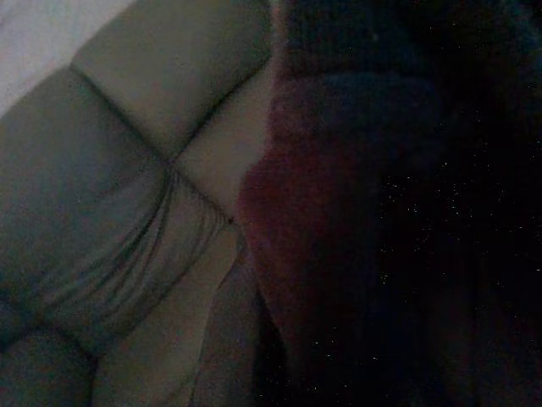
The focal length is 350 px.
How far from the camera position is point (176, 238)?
86.2cm

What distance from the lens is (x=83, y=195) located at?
784mm

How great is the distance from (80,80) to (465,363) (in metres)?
0.96

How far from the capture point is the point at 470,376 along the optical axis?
8.2 centimetres

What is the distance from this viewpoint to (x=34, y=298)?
31.19 inches

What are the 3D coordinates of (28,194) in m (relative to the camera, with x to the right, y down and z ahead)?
(-0.535, -0.019, 0.745)

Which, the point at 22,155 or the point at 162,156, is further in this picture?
the point at 162,156

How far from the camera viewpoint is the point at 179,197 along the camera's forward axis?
35.44 inches

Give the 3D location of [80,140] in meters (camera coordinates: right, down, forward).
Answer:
(-0.443, -0.145, 0.787)

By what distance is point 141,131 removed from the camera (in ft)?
2.87

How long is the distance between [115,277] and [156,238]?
12.8 centimetres

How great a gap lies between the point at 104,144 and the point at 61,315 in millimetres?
420

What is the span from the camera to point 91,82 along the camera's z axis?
831 mm

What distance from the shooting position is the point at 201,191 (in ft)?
3.03

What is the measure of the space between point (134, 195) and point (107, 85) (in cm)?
28.0

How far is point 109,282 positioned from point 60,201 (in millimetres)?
217

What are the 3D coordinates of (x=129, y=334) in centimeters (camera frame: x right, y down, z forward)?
(-34.5, 31.8, 82.4)

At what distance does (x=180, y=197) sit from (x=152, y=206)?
0.262 feet

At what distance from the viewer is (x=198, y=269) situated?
33.33 inches
